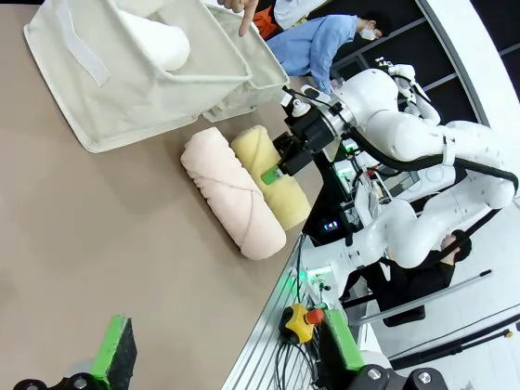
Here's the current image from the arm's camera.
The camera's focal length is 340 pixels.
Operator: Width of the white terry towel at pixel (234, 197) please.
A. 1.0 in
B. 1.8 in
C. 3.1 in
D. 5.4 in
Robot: C
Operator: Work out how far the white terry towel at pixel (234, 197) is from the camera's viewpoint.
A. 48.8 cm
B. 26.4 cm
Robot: A
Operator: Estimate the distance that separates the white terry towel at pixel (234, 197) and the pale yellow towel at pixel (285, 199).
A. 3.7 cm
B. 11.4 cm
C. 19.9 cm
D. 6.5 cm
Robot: C
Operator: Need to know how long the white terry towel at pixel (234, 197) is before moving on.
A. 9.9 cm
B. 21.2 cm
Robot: B
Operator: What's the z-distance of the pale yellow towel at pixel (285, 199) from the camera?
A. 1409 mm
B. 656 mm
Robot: B
